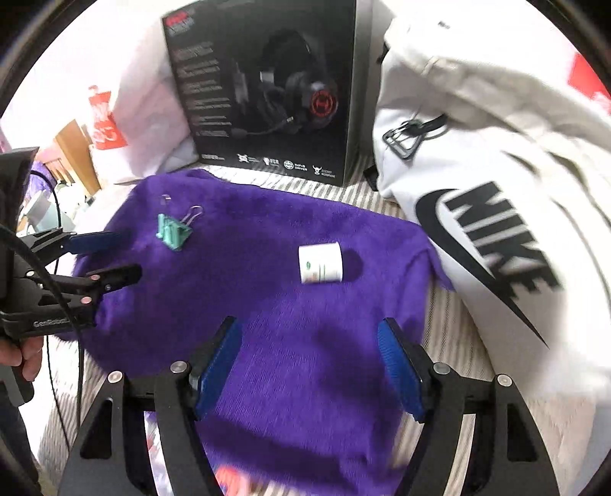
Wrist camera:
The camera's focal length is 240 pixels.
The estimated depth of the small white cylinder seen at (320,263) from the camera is 7 in.
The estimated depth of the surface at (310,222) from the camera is 8 in.
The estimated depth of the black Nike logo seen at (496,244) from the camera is 5 in.
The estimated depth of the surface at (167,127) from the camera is 9 in.
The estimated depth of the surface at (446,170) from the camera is 6 in.
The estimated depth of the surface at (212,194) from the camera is 9 in.
